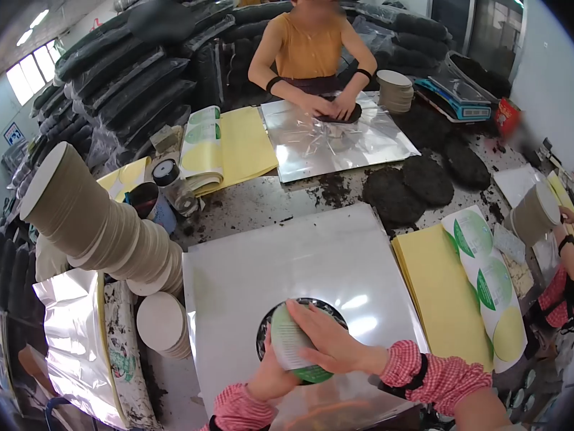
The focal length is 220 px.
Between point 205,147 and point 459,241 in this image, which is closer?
point 459,241

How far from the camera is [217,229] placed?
1.991 ft

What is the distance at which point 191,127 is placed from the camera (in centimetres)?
79.8

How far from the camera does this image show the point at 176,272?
491 millimetres

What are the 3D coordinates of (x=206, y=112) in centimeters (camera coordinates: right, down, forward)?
(-35.8, -46.4, 87.4)

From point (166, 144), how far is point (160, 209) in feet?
1.194

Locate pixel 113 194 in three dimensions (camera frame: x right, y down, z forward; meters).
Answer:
(-0.675, -0.089, 0.667)

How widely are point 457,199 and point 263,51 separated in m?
0.878

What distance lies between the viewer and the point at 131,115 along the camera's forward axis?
3.856 feet

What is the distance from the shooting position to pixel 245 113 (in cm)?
91.8

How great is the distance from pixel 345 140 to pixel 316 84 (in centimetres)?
49.4

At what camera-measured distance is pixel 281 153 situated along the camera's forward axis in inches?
26.75

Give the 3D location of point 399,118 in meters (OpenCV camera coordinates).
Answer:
(0.457, -0.400, 0.754)

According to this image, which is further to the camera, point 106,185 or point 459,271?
point 106,185

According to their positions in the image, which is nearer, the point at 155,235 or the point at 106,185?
the point at 155,235

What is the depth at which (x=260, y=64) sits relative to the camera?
27.65 inches

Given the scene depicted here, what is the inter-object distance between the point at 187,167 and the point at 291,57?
0.613 m

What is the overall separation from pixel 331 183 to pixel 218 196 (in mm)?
347

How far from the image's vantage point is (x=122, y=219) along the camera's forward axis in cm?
32.9

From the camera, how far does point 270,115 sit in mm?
809

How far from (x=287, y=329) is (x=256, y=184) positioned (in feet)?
1.538
